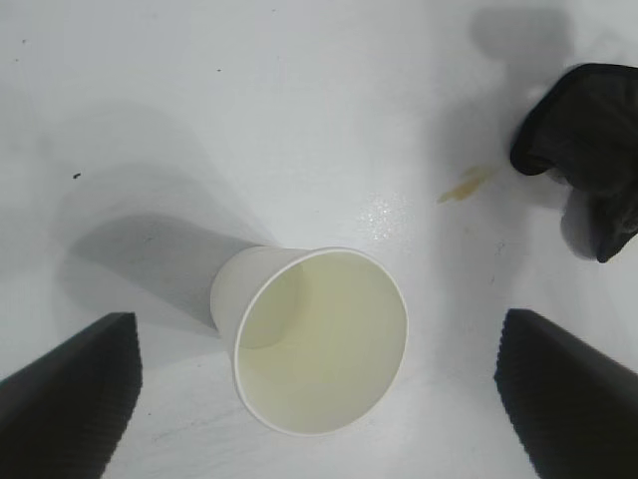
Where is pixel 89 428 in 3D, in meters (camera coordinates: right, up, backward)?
(-0.045, -0.039, -0.099)

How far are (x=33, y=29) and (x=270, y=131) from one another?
10.4 centimetres

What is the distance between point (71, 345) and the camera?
0.100m

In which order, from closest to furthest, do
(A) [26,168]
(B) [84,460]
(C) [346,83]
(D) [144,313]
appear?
(B) [84,460]
(A) [26,168]
(D) [144,313]
(C) [346,83]

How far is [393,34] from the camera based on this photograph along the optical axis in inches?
10.87

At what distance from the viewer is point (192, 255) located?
238mm

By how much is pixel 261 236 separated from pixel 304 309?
0.042 m

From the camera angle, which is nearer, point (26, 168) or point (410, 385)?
point (26, 168)

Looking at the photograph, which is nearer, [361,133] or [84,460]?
[84,460]

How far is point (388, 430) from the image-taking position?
298 mm

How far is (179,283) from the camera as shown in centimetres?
23.6

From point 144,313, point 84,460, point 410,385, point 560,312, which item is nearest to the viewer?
point 84,460

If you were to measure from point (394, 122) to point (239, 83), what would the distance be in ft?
0.290

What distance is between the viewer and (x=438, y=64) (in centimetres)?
29.1

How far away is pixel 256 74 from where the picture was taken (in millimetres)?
244

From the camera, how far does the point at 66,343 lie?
0.101 metres

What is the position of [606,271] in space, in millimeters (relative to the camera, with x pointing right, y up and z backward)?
(203, -33, -373)

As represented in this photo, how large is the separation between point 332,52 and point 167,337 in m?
0.160

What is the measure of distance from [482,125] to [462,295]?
0.340 ft

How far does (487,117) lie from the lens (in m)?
0.312

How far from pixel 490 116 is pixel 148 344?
0.230 metres

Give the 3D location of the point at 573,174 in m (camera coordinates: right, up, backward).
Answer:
(0.156, 0.032, -0.326)
